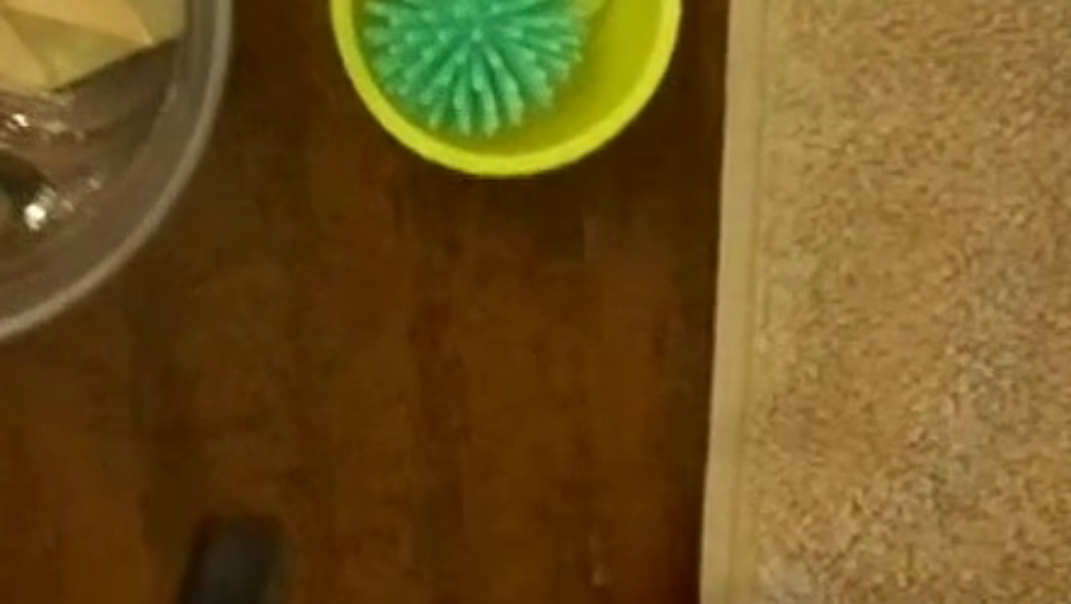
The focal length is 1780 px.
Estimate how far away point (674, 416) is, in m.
0.347
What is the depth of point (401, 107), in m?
0.307
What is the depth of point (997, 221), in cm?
33.1
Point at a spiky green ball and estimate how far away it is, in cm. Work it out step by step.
Pixel: (473, 30)
Edges: (365, 45), (572, 6)
Span in pixels = √((572 - 365)² + (45 - 6)²) = 211 px
Physical span ≈ 3.6 cm
Distance from the camera = focal length · physical span / span in pixels = 1780 · 3.6 / 211 = 30.4 cm
